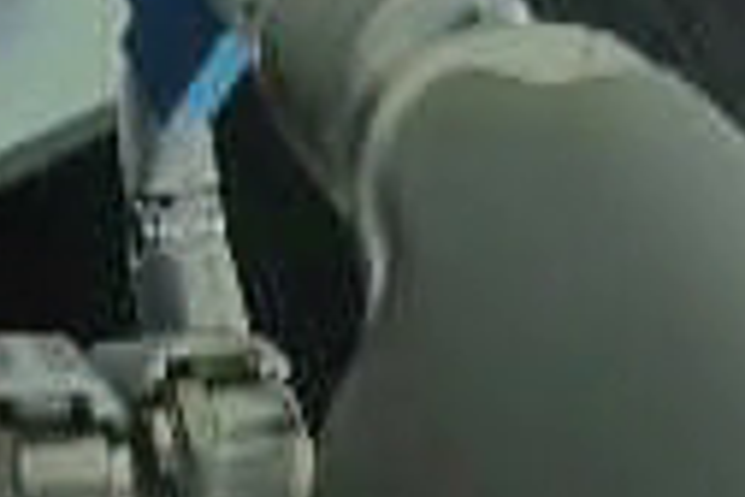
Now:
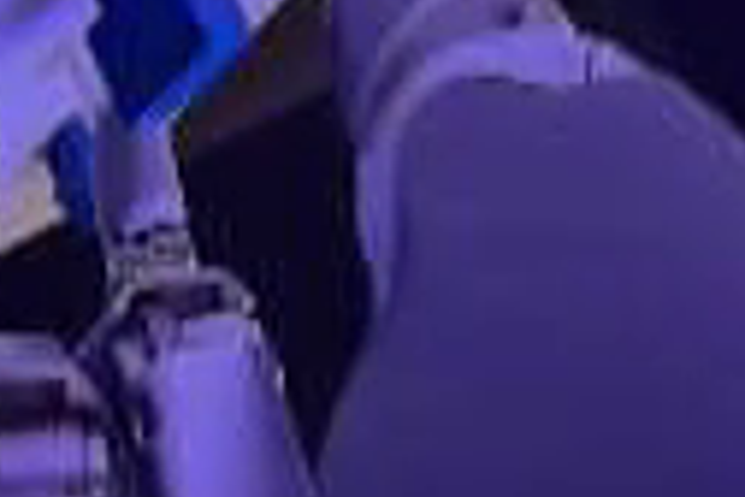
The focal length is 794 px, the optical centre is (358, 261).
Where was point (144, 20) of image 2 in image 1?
moved
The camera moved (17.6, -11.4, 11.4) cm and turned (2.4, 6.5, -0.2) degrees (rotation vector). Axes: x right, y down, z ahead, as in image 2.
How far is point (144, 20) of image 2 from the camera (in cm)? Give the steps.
Same point in image 1: it moved, so can't triangulate
Estimated depth ≈ 11.8 cm
